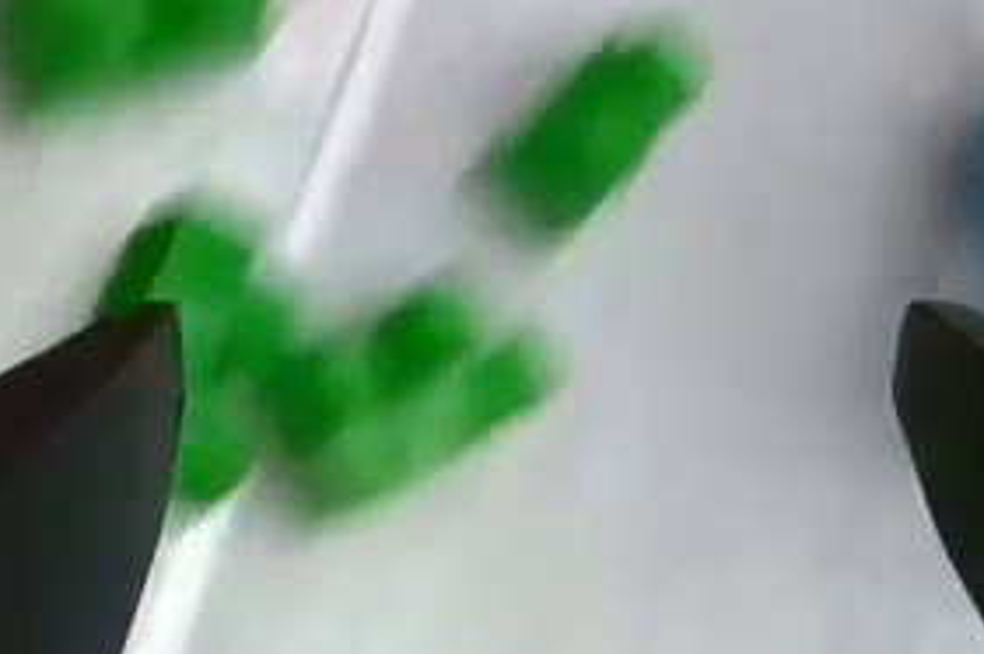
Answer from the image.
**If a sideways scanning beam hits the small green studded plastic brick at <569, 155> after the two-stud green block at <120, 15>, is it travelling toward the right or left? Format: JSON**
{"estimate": "right"}

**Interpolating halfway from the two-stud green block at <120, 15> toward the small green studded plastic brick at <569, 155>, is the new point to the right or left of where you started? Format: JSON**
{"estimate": "right"}

